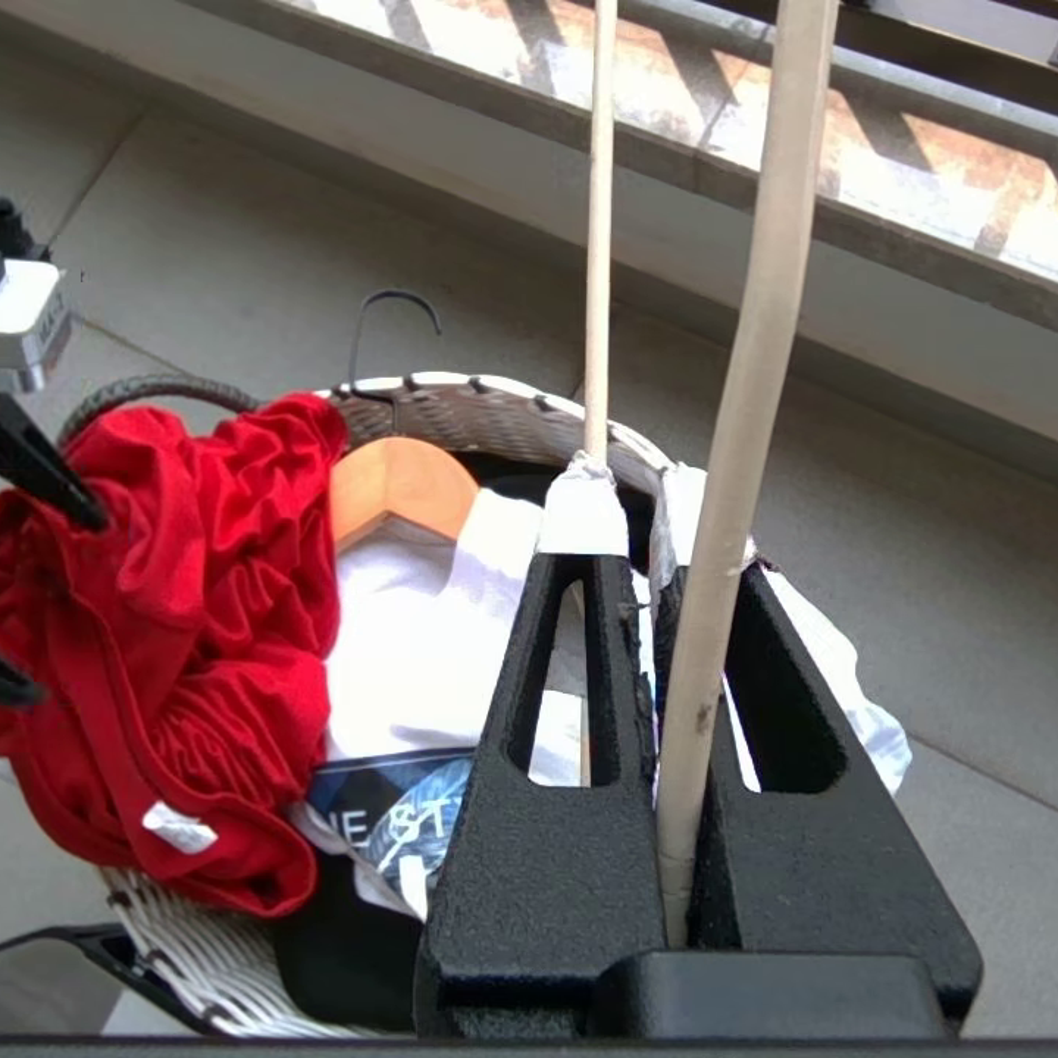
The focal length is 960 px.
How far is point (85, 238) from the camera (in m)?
0.98
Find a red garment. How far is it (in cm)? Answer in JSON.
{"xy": [169, 614], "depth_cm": 39.0}
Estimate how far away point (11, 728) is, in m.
0.42
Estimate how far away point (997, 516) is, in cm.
75.5
